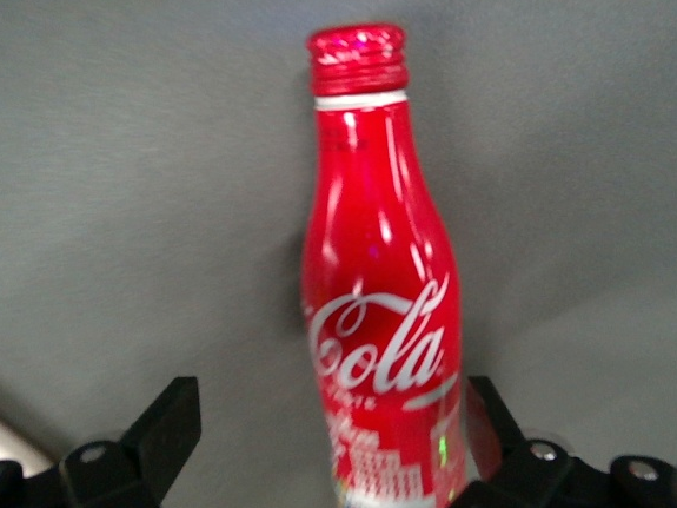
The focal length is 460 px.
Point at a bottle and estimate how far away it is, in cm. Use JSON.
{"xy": [380, 299], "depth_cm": 12.9}
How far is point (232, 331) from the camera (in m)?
0.170
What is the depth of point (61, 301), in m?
0.161
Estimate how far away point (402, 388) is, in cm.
13.6
